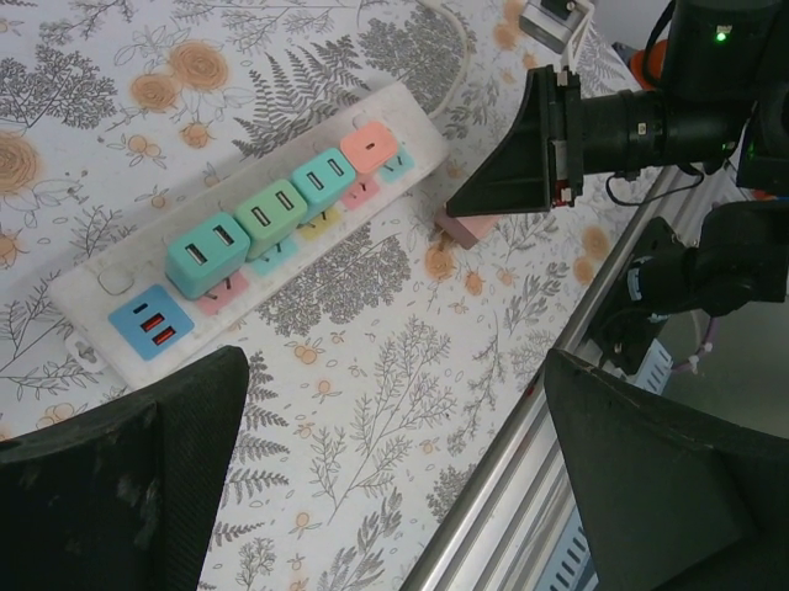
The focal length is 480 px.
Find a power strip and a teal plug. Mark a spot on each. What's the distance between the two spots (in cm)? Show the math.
Power strip: pixel (100, 288), depth: about 27.0 cm
Teal plug: pixel (210, 253), depth: about 25.6 cm
Gap in the image plane: about 7.0 cm
Depth gap = 27.0 - 25.6 = 1.4 cm
Straight-line distance = sqrt(gap in the image plane^2 + depth gap^2) = sqrt(7.0^2 + 1.4^2) = 7.1 cm
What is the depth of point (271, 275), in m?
0.32
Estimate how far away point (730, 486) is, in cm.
6.5
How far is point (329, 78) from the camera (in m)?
0.41
